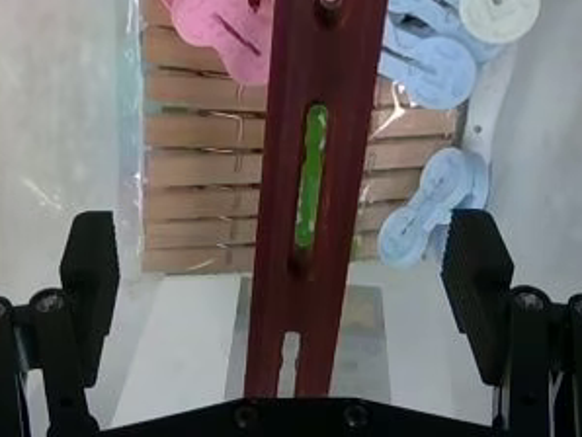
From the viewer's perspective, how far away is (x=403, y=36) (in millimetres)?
260

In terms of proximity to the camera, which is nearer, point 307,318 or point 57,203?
point 307,318

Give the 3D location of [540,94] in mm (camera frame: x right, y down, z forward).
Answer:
(97, -49, 304)

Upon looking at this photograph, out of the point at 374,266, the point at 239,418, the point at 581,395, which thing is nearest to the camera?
the point at 239,418

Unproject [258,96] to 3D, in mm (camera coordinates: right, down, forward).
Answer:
(-12, -46, 286)

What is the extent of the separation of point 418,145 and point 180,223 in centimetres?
9.9

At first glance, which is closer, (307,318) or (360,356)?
(307,318)

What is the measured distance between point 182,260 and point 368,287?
8.2 centimetres

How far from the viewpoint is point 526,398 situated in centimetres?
14.4

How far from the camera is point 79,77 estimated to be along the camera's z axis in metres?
0.289

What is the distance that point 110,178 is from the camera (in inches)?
12.31

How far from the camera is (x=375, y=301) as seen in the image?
0.331 metres

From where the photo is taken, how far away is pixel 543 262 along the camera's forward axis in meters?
0.334

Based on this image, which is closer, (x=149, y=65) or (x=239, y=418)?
(x=239, y=418)

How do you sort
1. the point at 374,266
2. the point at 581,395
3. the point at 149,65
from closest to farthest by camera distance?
the point at 581,395
the point at 149,65
the point at 374,266

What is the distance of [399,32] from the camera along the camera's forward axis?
260mm

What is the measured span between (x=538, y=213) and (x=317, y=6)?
8.80 inches

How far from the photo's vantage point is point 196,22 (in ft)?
0.798

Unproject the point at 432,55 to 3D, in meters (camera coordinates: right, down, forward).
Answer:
(0.047, -0.055, 0.260)

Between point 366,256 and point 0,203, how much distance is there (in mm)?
156

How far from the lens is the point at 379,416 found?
0.126 m

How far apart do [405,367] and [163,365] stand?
4.03 inches

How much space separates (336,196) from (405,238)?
6.91 inches
